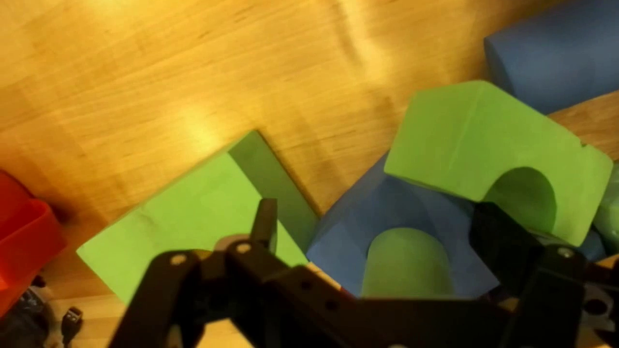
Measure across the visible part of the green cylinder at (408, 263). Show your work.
Real span ~ 3.4 cm
Opposite edges: (366, 262), (448, 264)
Apparent span = sqrt((448 - 366)**2 + (264 - 262)**2) = 82 px
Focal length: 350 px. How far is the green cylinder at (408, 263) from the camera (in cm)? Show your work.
Depth = focal length * real span / apparent span = 350 * 3.4 / 82 = 14.5 cm
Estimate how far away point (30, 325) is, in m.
0.344
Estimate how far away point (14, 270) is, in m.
0.226
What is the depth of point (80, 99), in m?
0.231
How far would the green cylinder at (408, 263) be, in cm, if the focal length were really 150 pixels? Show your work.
Depth = focal length * real span / apparent span = 150 * 3.4 / 82 = 6.2 cm
